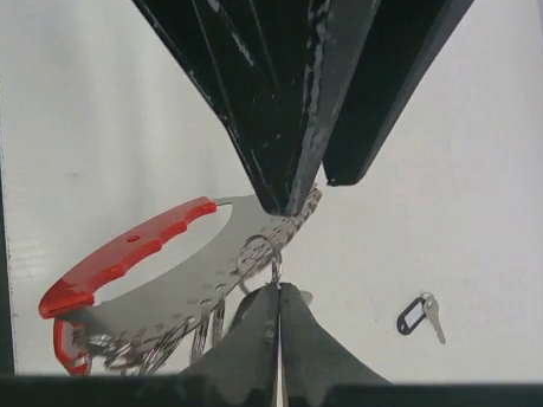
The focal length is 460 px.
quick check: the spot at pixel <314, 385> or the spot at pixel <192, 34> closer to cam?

The spot at pixel <314, 385>

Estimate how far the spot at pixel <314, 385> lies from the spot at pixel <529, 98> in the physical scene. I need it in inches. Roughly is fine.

27 in

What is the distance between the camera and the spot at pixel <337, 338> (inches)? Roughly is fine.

16 in

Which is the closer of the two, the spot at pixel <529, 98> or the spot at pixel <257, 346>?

The spot at pixel <257, 346>

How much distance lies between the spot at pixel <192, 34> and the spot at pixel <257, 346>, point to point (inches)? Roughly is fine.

3 in

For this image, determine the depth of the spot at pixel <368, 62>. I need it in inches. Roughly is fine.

5 in

